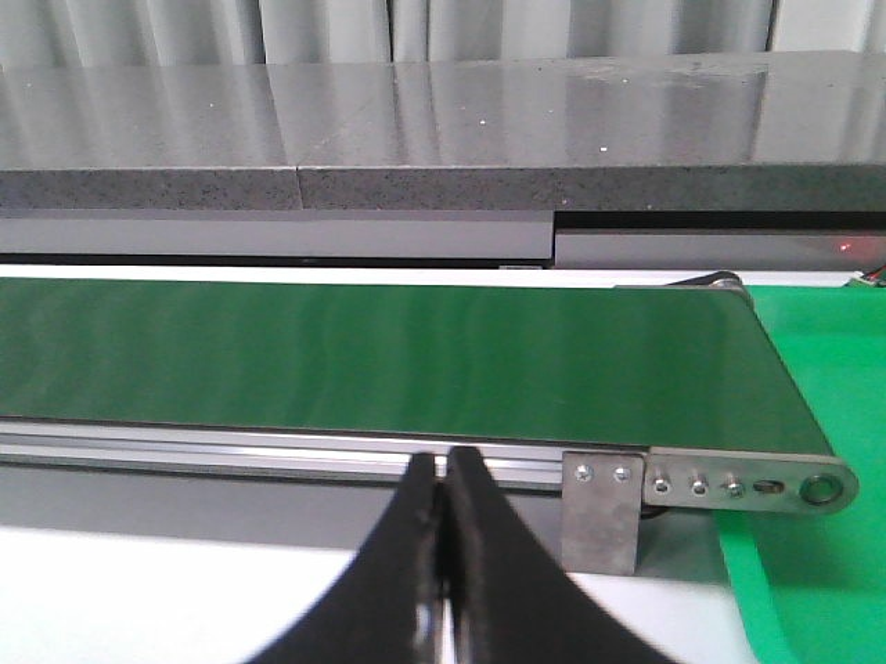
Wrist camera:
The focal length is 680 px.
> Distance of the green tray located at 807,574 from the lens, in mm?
310
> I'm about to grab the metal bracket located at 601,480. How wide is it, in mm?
33
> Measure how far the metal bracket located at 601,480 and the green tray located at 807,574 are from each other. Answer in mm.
108
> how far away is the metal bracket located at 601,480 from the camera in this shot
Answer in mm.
294
